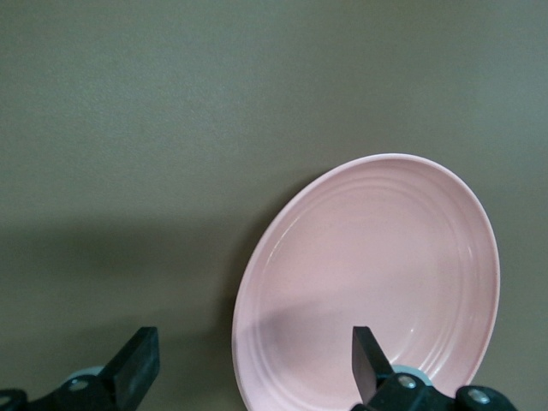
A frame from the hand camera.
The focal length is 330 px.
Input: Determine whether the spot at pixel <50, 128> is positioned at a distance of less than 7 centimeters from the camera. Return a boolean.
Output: false
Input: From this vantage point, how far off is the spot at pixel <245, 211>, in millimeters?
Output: 191
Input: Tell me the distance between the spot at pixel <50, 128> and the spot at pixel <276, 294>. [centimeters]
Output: 14.5
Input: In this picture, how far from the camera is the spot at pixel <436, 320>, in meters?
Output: 0.248
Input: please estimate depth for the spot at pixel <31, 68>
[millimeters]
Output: 148
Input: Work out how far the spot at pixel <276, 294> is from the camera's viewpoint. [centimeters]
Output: 20.0
